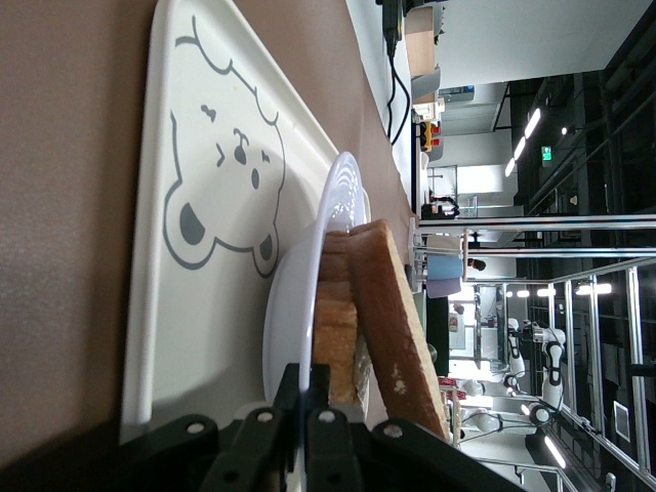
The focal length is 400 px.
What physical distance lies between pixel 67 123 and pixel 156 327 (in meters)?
0.068

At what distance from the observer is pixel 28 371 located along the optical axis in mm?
94

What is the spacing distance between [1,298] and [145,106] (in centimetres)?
7.5

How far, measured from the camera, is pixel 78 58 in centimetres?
10.8

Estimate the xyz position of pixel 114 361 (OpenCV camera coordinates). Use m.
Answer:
(-0.066, 0.033, 0.119)

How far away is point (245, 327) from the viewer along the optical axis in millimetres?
196

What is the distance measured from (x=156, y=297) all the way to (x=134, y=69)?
7.5 cm

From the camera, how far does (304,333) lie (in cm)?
15.2

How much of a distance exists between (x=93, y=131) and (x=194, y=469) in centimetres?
9.9

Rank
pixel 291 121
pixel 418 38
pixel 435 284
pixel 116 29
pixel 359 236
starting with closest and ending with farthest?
pixel 116 29 → pixel 359 236 → pixel 291 121 → pixel 435 284 → pixel 418 38

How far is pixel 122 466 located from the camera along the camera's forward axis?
0.097 meters

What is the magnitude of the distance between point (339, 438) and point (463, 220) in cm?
133.5

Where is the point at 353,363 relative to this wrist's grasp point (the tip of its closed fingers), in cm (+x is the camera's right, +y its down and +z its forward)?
(2.0, -1.5, 0.3)

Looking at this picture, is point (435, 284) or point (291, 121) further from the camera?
point (435, 284)

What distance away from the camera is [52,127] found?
3.97 inches

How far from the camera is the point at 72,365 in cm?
10.5

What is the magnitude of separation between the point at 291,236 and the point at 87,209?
0.501 ft

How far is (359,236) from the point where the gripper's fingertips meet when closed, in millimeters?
84

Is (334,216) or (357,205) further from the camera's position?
(357,205)

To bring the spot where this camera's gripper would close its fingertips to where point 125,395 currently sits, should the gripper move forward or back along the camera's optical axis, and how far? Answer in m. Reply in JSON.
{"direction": "back", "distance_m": 0.044}

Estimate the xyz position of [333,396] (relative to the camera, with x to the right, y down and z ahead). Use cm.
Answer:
(0.1, 6.0, 16.4)

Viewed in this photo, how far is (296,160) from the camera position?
0.887 feet

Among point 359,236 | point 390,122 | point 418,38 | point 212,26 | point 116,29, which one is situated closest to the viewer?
point 116,29

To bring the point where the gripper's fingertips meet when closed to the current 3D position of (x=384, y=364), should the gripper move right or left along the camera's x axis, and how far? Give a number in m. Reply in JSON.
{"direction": "right", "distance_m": 0.033}

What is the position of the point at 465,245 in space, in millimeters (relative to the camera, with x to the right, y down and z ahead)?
(412, -16, 1216)

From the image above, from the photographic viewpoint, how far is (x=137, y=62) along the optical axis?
0.130 m

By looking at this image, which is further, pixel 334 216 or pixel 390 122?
pixel 390 122
